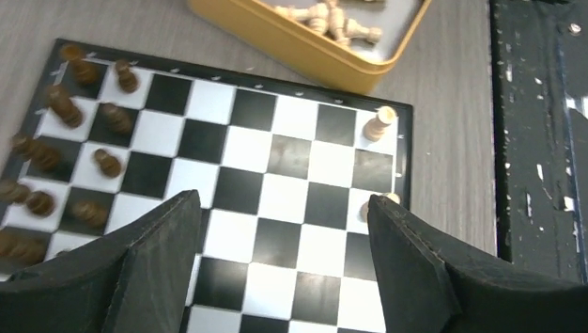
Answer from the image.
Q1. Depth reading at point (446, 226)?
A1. 12.5 inches

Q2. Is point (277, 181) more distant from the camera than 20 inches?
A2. nope

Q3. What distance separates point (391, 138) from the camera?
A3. 12.4 inches

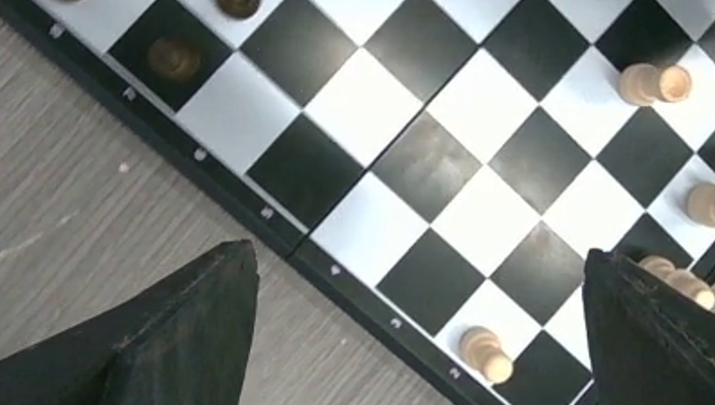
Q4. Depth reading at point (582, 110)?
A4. 11.7 inches

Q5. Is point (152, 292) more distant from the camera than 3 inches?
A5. yep

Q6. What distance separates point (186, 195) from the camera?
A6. 11.9 inches

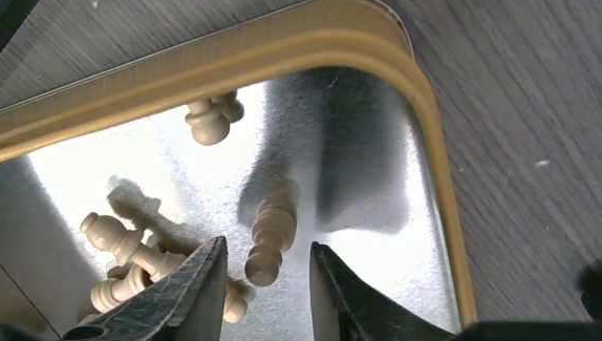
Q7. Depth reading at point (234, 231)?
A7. 6.6 inches

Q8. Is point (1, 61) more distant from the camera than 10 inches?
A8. nope

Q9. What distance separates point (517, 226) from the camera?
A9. 6.3 inches

